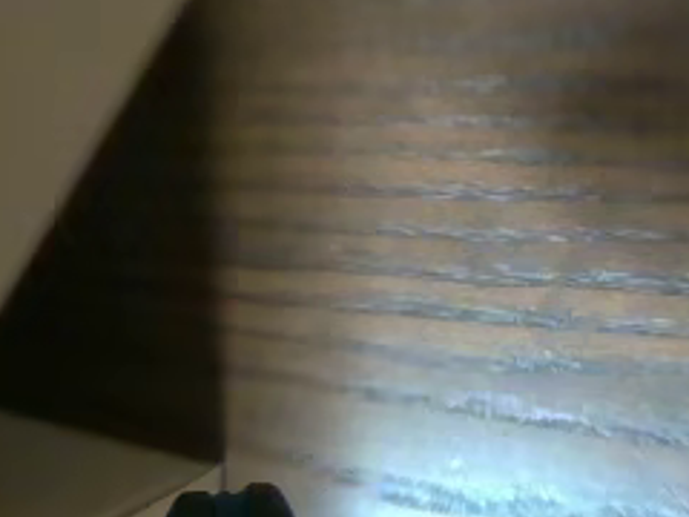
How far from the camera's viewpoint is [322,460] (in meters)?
0.172

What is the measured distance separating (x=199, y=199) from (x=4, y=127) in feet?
0.227

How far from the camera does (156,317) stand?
182mm

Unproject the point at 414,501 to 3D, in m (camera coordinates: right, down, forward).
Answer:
(0.011, 0.042, 0.166)

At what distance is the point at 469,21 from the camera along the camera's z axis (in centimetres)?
15.6

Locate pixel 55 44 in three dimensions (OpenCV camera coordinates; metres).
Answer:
(-0.037, -0.028, 0.116)

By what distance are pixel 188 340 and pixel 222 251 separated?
19mm

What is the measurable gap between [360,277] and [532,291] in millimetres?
29

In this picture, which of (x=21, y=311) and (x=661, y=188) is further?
(x=21, y=311)

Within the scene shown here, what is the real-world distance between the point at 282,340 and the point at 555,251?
0.051 m

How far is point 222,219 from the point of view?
0.576 ft

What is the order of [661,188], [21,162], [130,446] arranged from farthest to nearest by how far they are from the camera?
[130,446], [661,188], [21,162]

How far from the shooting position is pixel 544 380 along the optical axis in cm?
15.6

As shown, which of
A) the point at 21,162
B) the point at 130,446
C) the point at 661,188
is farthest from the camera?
the point at 130,446

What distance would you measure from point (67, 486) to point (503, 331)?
0.079 m

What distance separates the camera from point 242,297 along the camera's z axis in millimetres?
175

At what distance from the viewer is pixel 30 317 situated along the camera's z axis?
0.638 ft

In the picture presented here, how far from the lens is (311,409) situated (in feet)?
0.564

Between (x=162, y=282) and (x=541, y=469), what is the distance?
77mm

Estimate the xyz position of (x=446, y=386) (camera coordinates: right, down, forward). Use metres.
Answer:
(0.017, 0.021, 0.162)

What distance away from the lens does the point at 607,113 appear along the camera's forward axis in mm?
149

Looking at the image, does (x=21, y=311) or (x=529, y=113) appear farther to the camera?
(x=21, y=311)

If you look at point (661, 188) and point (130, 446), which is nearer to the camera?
point (661, 188)
